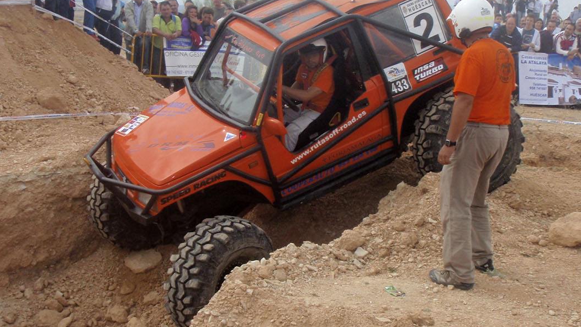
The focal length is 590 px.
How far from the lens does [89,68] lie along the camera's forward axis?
8.70 metres

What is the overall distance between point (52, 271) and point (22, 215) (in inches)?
24.8

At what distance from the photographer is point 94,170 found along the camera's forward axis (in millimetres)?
4850

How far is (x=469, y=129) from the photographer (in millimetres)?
3893

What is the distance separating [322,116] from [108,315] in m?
2.62

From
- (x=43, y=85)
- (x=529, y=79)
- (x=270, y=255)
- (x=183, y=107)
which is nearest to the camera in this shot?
(x=270, y=255)

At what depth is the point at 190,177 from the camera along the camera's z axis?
14.9ft

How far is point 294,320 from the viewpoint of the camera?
3.55 meters

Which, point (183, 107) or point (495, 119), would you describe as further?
point (183, 107)

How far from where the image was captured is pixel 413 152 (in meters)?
5.63

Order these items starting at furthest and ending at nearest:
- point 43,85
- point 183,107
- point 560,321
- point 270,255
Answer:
1. point 43,85
2. point 183,107
3. point 270,255
4. point 560,321

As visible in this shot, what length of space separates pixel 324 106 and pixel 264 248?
4.72 ft

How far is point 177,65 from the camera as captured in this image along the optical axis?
34.6 ft

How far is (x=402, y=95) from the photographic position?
5.44m

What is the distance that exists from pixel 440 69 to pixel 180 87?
247 inches

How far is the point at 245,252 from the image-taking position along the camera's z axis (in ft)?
14.9

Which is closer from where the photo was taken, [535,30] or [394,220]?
[394,220]

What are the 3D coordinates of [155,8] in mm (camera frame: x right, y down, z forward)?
(-2458, -2817, 10766)

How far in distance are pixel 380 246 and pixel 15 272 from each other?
11.6ft

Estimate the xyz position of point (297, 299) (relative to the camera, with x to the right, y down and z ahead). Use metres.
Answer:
(0.04, 0.87, 3.76)

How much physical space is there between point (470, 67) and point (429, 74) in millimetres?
1897

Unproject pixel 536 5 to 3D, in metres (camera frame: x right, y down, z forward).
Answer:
(8.00, -5.14, 19.57)

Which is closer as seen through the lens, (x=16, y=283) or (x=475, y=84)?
(x=475, y=84)
